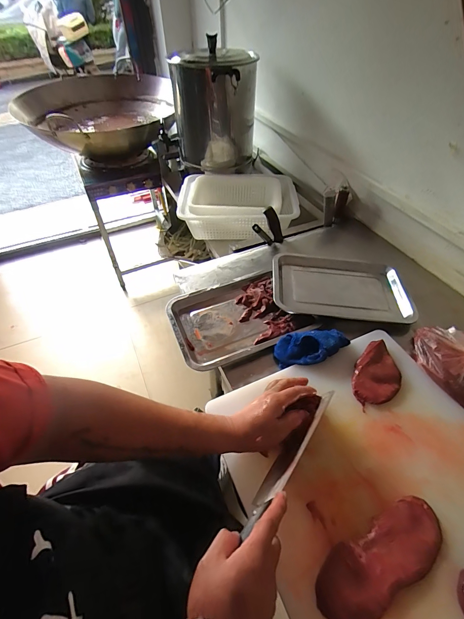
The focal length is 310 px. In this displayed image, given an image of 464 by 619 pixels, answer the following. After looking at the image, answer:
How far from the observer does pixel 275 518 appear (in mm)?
354

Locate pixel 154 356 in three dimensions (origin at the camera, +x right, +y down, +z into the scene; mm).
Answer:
(-400, 242, 1594)

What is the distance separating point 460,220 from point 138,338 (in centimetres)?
144.6

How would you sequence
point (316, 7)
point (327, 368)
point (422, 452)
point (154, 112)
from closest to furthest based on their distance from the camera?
point (422, 452) → point (327, 368) → point (316, 7) → point (154, 112)

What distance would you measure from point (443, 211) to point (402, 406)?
1.554 ft

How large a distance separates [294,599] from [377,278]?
2.120ft

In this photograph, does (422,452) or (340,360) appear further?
(340,360)

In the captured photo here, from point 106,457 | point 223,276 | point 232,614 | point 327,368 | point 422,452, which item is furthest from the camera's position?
point 223,276

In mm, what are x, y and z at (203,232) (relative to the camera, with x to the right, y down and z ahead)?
(-92, -248, 996)

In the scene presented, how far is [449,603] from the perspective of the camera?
0.363 m

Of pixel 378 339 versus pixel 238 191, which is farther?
pixel 238 191

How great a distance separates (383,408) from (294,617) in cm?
31.2

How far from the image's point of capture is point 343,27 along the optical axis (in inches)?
42.04

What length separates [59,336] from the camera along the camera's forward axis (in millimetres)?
1924

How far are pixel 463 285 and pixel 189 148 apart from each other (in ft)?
3.223

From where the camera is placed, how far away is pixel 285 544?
401mm

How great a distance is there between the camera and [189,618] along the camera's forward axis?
0.944ft

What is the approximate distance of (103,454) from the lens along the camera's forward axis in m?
0.380

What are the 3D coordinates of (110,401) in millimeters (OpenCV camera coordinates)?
(-151, 115, 386)

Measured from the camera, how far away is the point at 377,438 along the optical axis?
49.4 centimetres

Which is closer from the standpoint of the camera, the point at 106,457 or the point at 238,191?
the point at 106,457

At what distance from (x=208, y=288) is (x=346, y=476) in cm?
46.0

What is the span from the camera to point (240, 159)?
1129mm
